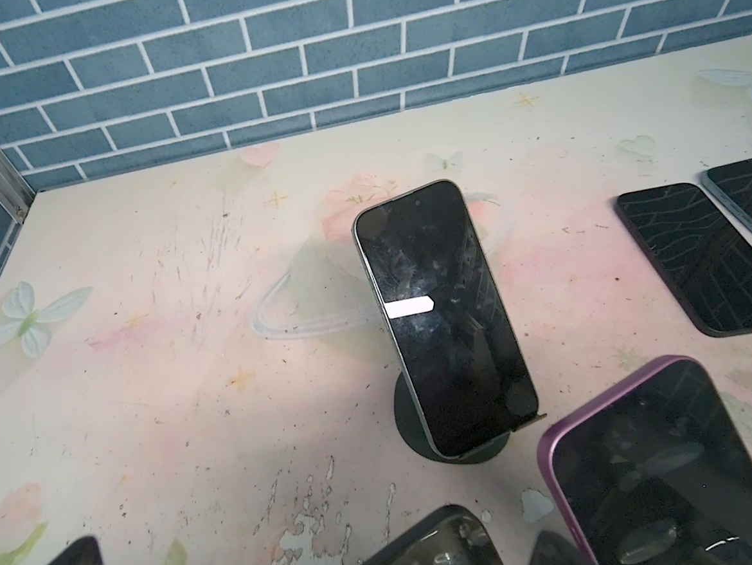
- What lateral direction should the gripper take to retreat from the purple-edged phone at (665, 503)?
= left
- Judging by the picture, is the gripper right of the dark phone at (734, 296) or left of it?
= left
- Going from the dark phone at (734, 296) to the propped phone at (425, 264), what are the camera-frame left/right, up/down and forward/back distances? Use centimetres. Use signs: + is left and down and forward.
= 25.9, -1.6, -7.5
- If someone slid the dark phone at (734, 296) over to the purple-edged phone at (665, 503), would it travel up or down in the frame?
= down
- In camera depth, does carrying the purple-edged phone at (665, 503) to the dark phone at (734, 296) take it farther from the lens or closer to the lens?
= farther
